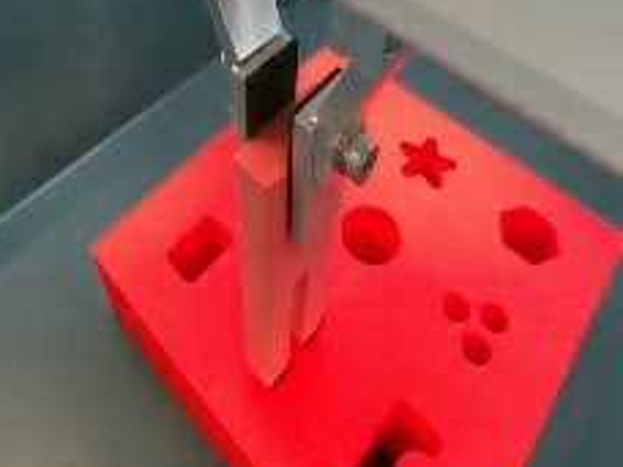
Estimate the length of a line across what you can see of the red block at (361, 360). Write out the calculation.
Physical size ≈ 24.1 cm
Endpoints: (228, 463), (571, 201)
Apparent size = √((571 − 228)² + (463 − 201)²) = 432 px
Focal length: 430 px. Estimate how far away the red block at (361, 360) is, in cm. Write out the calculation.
Distance = focal length × physical size ÷ apparent size = 430 × 24.1 ÷ 432 = 24.0 cm
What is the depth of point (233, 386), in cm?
21.1
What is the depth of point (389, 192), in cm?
26.9
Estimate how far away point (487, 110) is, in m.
0.38
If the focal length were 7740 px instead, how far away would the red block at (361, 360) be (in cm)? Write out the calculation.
Distance = focal length × physical size ÷ apparent size = 7740 × 24.1 ÷ 432 = 431.8 cm
